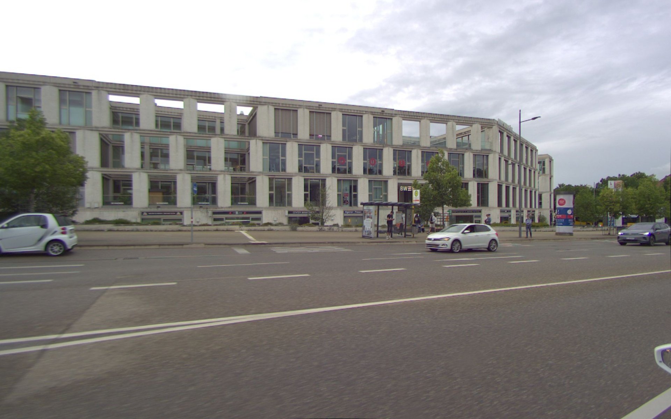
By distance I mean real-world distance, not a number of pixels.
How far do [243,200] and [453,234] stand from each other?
28.3 m

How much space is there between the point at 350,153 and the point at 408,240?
23.4 meters

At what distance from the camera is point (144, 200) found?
3637cm

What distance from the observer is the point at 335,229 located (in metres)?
29.1

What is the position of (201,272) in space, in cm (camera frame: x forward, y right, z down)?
(888, -353, 151)

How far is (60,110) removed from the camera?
1346 inches

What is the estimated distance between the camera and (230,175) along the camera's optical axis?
47273 mm

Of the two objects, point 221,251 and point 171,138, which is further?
point 171,138

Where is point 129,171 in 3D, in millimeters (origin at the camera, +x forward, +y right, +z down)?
(35906, -21790, -4076)

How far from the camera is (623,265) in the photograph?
10606 millimetres

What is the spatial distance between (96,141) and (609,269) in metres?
41.9

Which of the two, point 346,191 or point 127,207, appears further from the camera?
point 346,191

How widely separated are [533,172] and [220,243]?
7256 centimetres

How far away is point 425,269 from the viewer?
9.62 m

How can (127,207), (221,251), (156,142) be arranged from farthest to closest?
(156,142) → (127,207) → (221,251)

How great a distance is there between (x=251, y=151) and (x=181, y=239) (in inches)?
925

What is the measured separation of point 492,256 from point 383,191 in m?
32.5

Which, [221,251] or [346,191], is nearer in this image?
[221,251]

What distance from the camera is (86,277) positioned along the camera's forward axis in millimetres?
7975

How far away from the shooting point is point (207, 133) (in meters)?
38.1

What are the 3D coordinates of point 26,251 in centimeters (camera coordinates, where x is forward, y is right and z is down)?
(1307, -1185, 145)

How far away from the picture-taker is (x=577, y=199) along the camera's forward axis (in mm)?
56424

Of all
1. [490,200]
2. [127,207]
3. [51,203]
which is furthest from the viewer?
[490,200]
